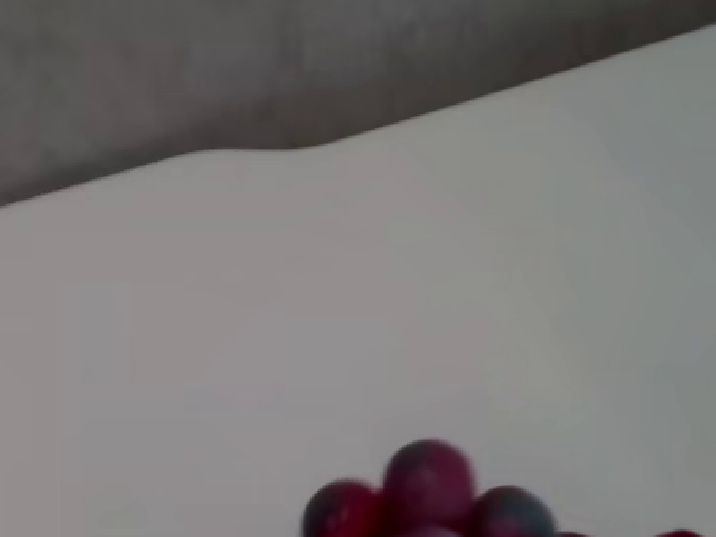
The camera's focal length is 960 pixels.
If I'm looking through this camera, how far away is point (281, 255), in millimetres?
Its depth is about 343 mm.

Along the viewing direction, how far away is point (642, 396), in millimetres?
Maybe 294 mm.

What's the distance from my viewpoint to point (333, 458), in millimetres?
Its depth is about 286 mm.

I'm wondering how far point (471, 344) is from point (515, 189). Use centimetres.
Roughly 7.5 cm in a straight line.

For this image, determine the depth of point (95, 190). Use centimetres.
It's 37.0 cm away.

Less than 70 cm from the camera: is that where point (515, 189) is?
yes

